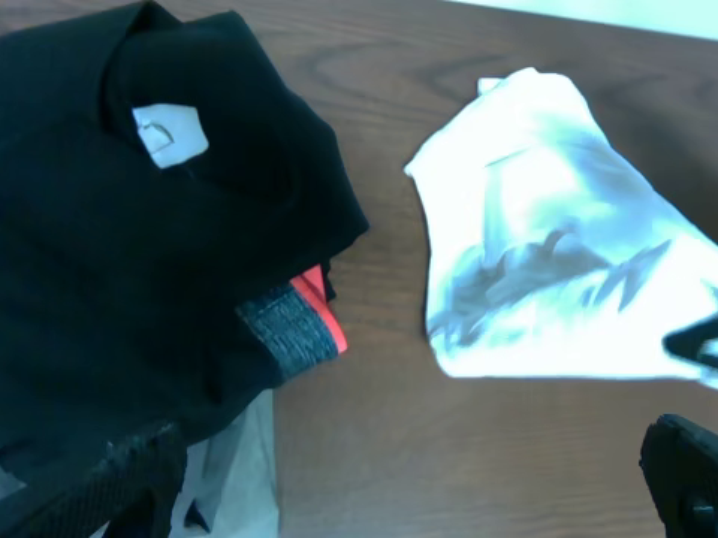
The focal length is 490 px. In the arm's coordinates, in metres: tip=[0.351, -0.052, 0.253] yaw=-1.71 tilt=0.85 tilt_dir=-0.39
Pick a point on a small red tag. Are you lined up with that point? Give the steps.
Small red tag: at (314, 305)
Where the gripper would land if lowered straight down: (307, 449)
Offset right in the picture ≈ -0.007 m
Offset up in the picture ≈ 0.081 m
Picture right, in the arm's axes = (cos(yaw), sin(yaw)) = (cos(-1.71), sin(-1.71)) = (-0.139, -0.990)
Picture up, in the arm's axes = (-sin(yaw), cos(yaw)) = (0.990, -0.139)
Move = offset right * picture right + offset up * picture up = -0.007 * (-0.139, -0.990) + 0.081 * (0.990, -0.139) = (0.081, -0.004) m
New position = tip + move = (0.351, -0.052) + (0.081, -0.004) = (0.432, -0.056) m
Length of the move = sqrt(0.081^2 + (-0.004)^2) = 0.081 m
Lined up (within 0.02 m)? 0.081 >= 0.02, so no
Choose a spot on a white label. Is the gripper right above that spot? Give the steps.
White label: at (168, 133)
Where the gripper would land if lowered straight down: (307, 449)
Offset right in the picture ≈ -0.090 m
Offset up in the picture ≈ 0.143 m
Picture right, in the arm's axes = (cos(yaw), sin(yaw)) = (cos(-1.71), sin(-1.71)) = (-0.139, -0.990)
Picture up, in the arm's axes = (-sin(yaw), cos(yaw)) = (0.990, -0.139)
Move = offset right * picture right + offset up * picture up = -0.090 * (-0.139, -0.990) + 0.143 * (0.990, -0.139) = (0.154, 0.069) m
New position = tip + move = (0.351, -0.052) + (0.154, 0.069) = (0.505, 0.017) m
Length of the move = sqrt(0.154^2 + 0.069^2) = 0.169 m
Lined up (within 0.02 m)? 0.169 >= 0.02, so no
